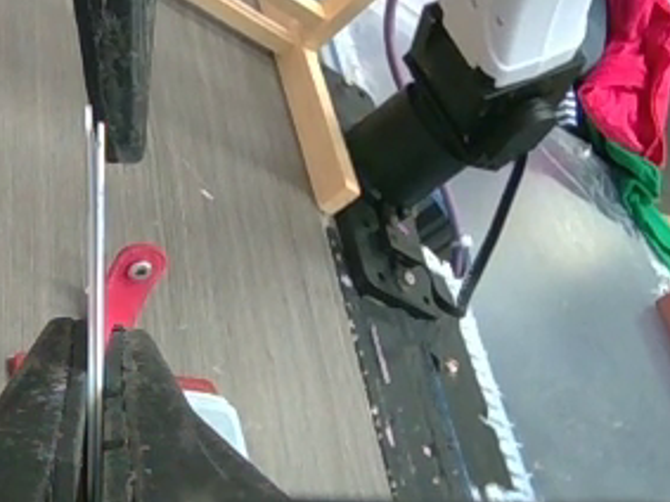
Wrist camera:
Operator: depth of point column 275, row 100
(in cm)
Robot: The distance between the lens and point column 275, row 100 is 65.5cm.
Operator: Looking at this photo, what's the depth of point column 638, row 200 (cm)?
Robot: In camera coordinates, point column 638, row 200 has a depth of 110.4cm.
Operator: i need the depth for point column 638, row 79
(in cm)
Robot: Point column 638, row 79 lies at roughly 113.2cm from the camera.
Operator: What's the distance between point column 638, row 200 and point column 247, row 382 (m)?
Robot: Taking depth into account, point column 638, row 200 and point column 247, row 382 are 0.729m apart.
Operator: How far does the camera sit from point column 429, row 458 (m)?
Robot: From the viewpoint of this photo, point column 429, row 458 is 0.547m away.
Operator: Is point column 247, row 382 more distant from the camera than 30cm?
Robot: yes
